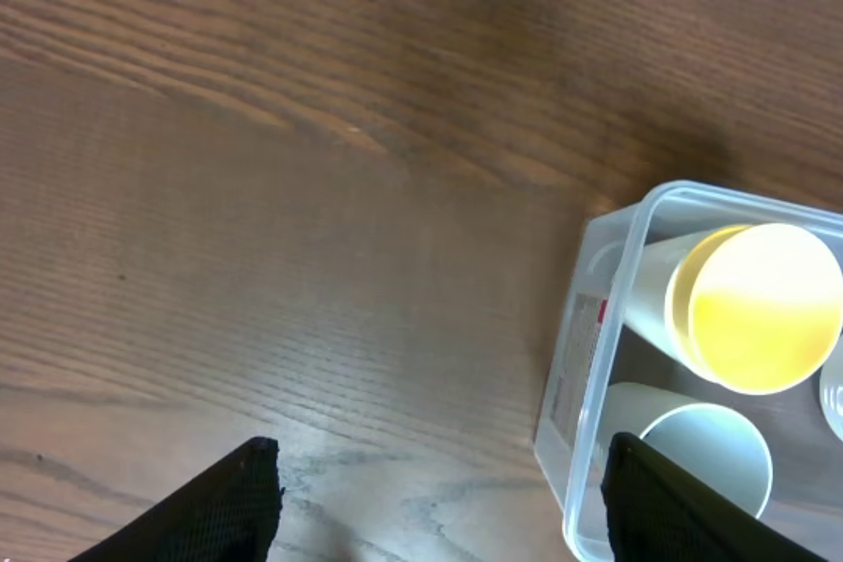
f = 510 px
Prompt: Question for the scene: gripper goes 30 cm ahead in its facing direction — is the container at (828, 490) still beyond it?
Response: No

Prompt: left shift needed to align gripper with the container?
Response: No

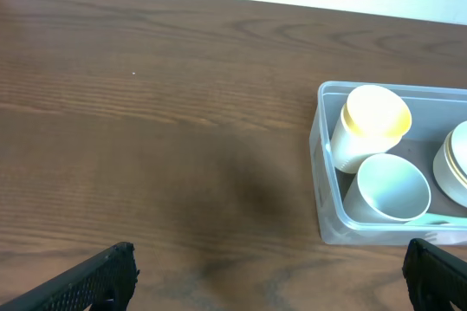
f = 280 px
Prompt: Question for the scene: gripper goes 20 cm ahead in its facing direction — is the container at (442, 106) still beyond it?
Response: Yes

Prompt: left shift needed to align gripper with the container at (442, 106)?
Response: No

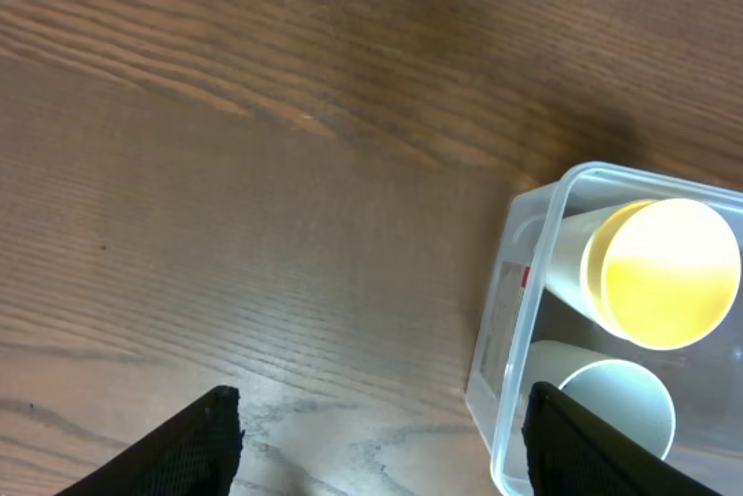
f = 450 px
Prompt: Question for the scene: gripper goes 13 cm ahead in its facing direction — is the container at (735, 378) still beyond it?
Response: Yes

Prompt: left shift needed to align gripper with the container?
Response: No

